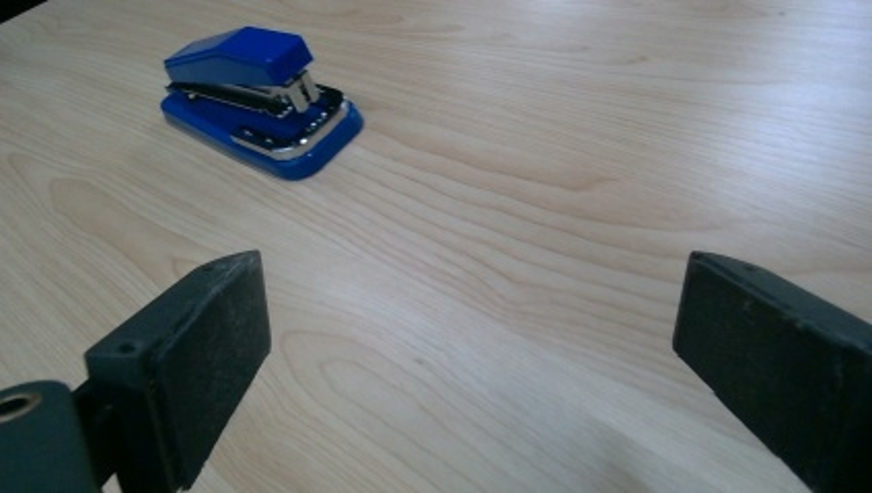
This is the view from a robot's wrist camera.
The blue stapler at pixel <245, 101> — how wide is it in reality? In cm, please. It's about 10.4 centimeters across.
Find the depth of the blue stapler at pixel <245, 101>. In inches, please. That's 9.2 inches.
